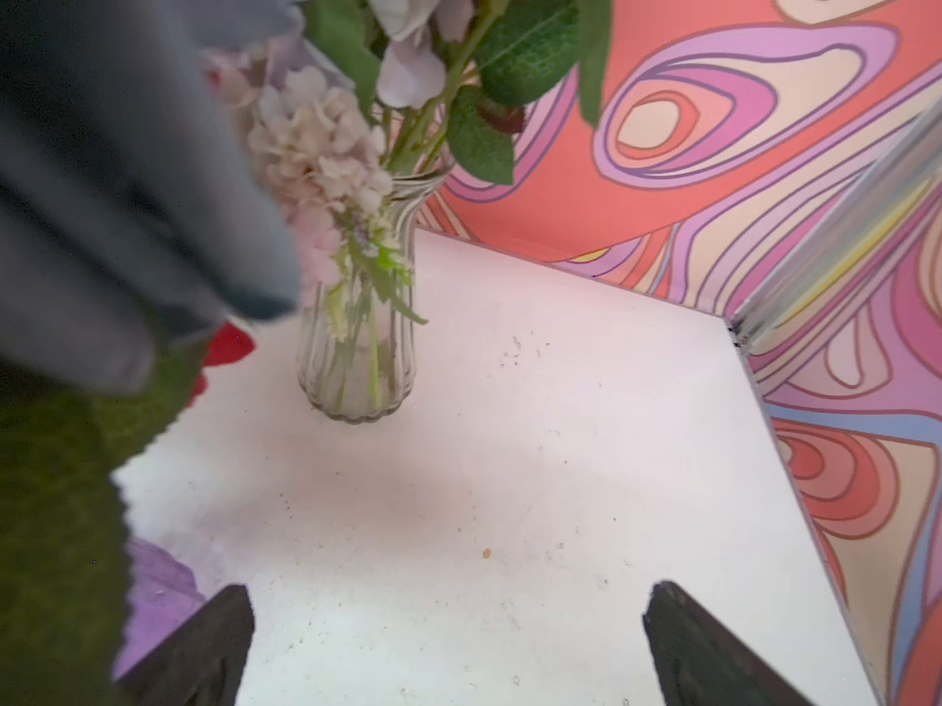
The width of the leaf @ (x=479, y=145) is 2.3cm.
In camera coordinates, the leaf @ (x=479, y=145) has a depth of 18.0cm.
